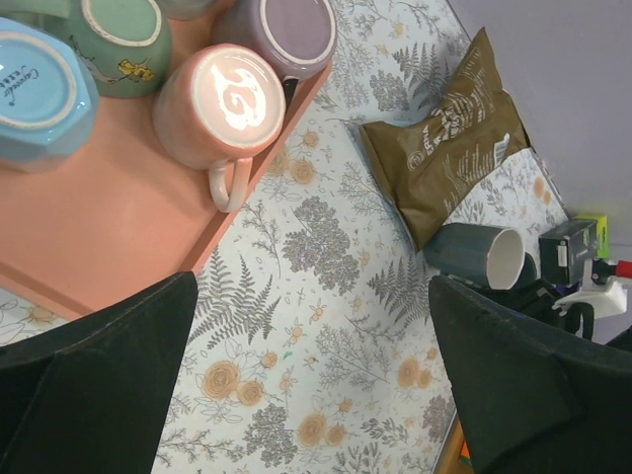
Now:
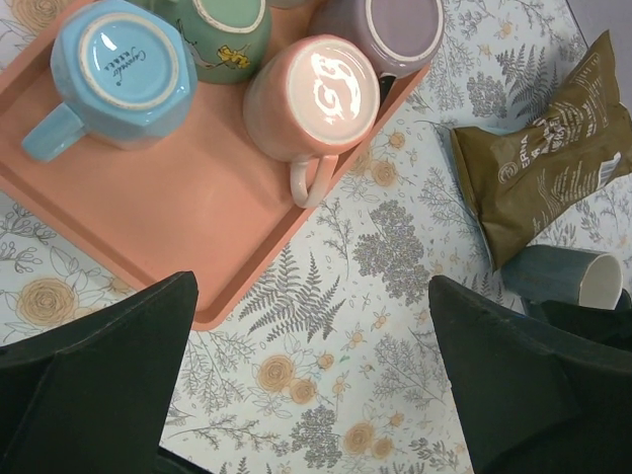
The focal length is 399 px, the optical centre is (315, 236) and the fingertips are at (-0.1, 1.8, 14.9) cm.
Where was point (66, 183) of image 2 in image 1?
out of view
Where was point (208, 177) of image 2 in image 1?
[124, 192]
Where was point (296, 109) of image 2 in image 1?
[204, 118]
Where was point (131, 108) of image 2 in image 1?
[29, 128]
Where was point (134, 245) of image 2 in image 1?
[52, 270]
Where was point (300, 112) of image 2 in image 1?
[209, 120]
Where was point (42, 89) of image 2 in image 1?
out of view
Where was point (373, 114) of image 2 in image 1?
[280, 116]
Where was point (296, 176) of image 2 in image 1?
[216, 182]
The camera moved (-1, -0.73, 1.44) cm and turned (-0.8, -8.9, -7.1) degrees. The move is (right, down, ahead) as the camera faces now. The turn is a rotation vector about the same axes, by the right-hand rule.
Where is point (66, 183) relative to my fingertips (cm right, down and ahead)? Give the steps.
In image 1: out of view, so can't triangulate
Depth ≈ 29.2 cm
Right of the camera ≈ -18.5 cm
Down from the camera ≈ -3.9 cm
Offset = (right, down, depth) − fingertips = (-18.5, -3.9, 29.2) − (-0.1, 1.8, 14.9) = (-18.4, -5.7, 14.3) cm
Between the fingers? no
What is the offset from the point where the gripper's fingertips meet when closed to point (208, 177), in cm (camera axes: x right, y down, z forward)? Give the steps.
In image 1: (124, 192)
Lens distortion: small
Without the rotation = (124, 192) rotated by (0.8, 8.9, 7.1) degrees = (202, 171)
Disparity in x = 202 − 208 = -6 px, too small to triangulate
Depth ≈ 33.6 cm
Right of the camera = (x − centre x) × depth / focal length = (208 − 315) × 33.6 / 399 = -9.0 cm
Down from the camera = (y − centre y) × depth / focal length = (177 − 236) × 33.6 / 399 = -5.0 cm
Offset = (right, down, depth) − fingertips = (-9.0, -5.0, 33.6) − (-0.1, 1.8, 14.9) = (-8.9, -6.8, 18.7) cm
Between the fingers? no
